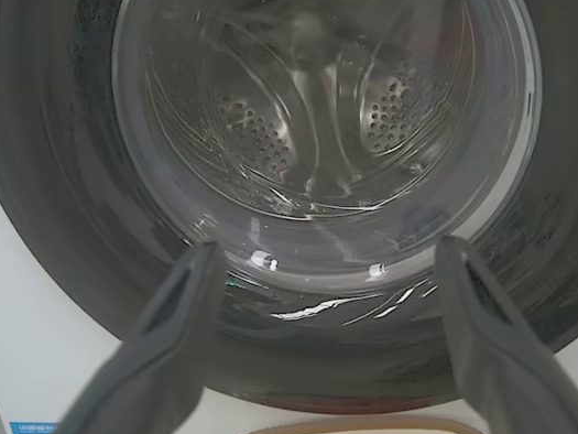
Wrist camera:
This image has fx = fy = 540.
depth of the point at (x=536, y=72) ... 37 cm
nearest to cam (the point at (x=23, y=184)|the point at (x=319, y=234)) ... The point at (x=23, y=184)
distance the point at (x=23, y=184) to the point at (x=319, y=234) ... 24 cm
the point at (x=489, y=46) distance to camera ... 39 cm
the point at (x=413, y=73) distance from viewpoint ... 43 cm
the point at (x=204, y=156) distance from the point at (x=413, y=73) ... 19 cm
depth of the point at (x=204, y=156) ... 47 cm
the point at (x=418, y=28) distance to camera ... 41 cm
